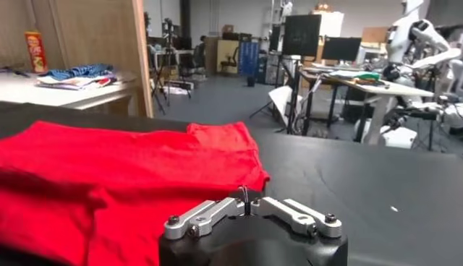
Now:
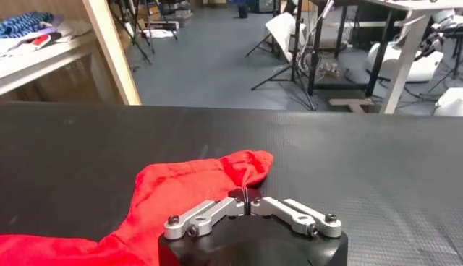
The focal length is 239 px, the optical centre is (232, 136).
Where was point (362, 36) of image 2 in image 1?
[352, 112]
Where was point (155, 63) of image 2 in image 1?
[169, 114]
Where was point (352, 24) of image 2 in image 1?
[343, 101]
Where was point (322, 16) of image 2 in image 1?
[312, 90]
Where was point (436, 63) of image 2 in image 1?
[411, 140]
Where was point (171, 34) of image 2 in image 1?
[186, 92]
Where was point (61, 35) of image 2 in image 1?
[117, 80]
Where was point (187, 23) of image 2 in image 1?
[201, 85]
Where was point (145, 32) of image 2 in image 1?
[163, 88]
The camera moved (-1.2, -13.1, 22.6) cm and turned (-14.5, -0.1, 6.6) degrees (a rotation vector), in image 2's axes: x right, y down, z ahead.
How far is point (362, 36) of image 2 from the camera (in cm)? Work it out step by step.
In image 1: (352, 112)
Lens distortion: small
Without the rotation = (352, 112) rotated by (14.5, 0.1, -6.6) degrees = (353, 33)
Shift in x = 353 − 362 = -9 px, too small to triangulate
Depth ≈ 309.4 cm
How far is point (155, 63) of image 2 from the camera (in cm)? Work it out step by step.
In image 1: (169, 114)
Lens distortion: small
Without the rotation = (169, 114) rotated by (14.5, 0.1, -6.6) degrees = (160, 58)
Shift in x = 160 − 155 = 5 px, too small to triangulate
Depth ≈ 298.7 cm
